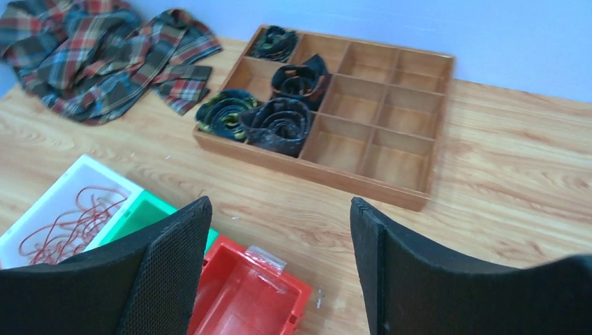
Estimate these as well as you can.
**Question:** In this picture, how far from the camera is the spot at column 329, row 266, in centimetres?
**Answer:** 38

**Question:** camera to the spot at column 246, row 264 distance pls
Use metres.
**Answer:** 0.38

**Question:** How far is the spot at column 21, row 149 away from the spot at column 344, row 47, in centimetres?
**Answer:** 61

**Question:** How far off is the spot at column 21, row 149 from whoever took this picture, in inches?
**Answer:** 21

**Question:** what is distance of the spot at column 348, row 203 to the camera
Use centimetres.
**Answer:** 42

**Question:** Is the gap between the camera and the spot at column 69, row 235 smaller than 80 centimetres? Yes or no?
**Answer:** Yes

